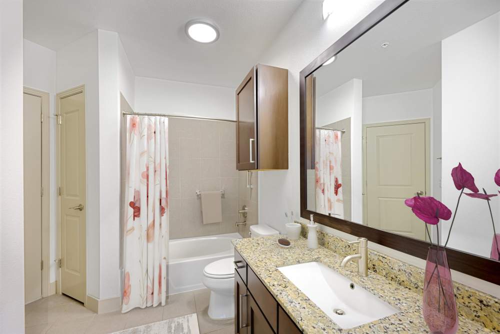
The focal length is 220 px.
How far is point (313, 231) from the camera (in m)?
1.32
